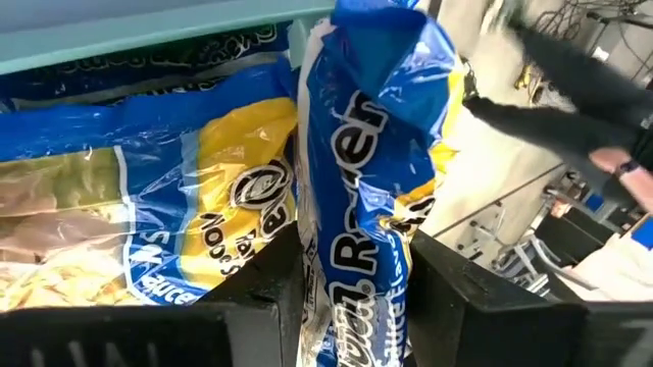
How far is it from the blue packet seen at column 367, row 194 over to point column 563, row 231?
A) 16.28m
B) 9.40m
C) 5.43m
D) 28.17m
Answer: C
Depth to the blue packet seen at column 367, row 194, please.
A) 0.07m
B) 0.11m
Answer: A
What's the distance to point column 181, row 269 from the camera position?
A) 0.12m
B) 0.22m
C) 0.06m
D) 0.41m
Answer: A
Q: distance between point column 181, row 269 and point column 487, row 229?
A) 2.55m
B) 1.65m
C) 3.94m
Answer: C
